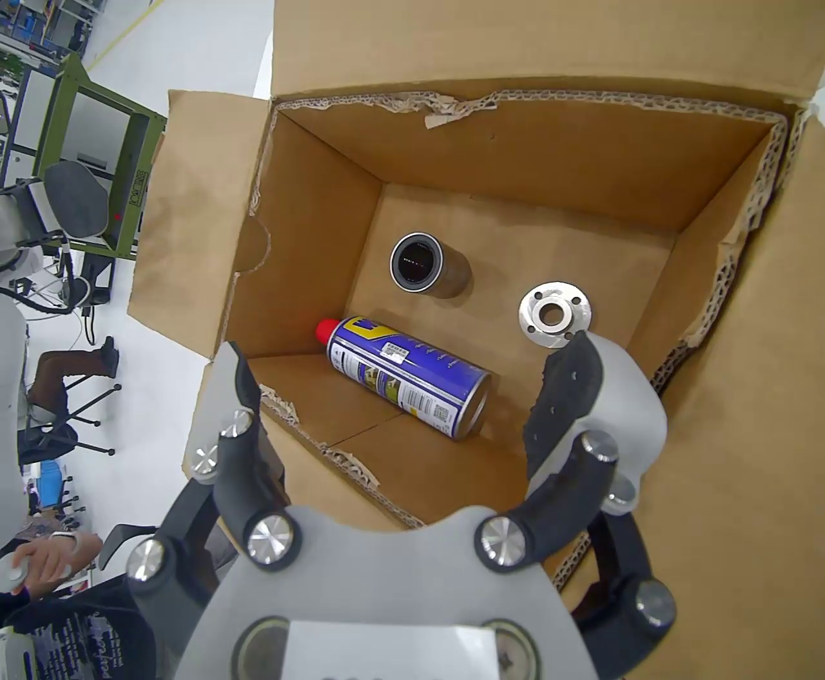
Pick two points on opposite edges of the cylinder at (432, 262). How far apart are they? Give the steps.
Physical span ~ 4.6 cm
Edge pixels: (415, 292), (444, 243)
Apparent span = sqrt((444 - 415)**2 + (292 - 243)**2) = 57 px
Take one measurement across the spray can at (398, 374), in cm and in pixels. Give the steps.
Physical span ~ 6.2 cm
Edge pixels: (387, 399), (415, 339)
Apparent span = sqrt((415 - 387)**2 + (399 - 339)**2) = 66 px
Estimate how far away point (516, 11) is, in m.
0.125
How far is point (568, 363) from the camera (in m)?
0.091
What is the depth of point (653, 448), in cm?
7.1
